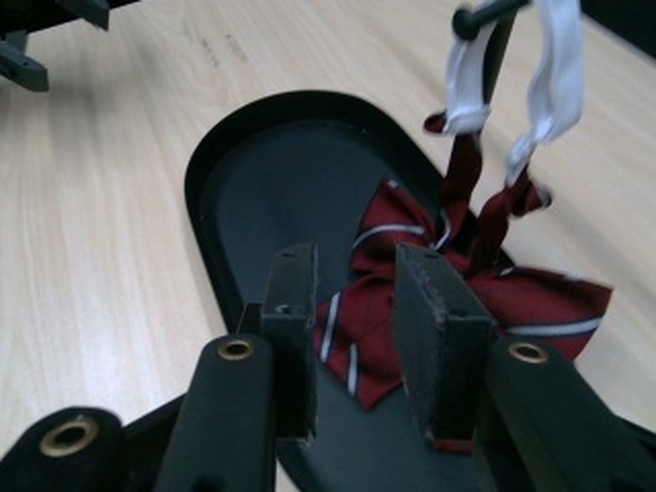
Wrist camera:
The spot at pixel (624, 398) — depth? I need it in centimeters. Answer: The depth is 23.3cm.
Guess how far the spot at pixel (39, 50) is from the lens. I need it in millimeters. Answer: Close to 445mm.
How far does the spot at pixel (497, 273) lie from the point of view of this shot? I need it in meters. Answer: 0.215m, roughly.
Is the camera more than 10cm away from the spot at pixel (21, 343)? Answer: Yep.
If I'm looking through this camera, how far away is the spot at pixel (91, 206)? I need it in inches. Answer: The camera is 12.8in from the spot at pixel (91, 206).
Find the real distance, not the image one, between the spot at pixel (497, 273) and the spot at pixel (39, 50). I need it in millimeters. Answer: 492mm
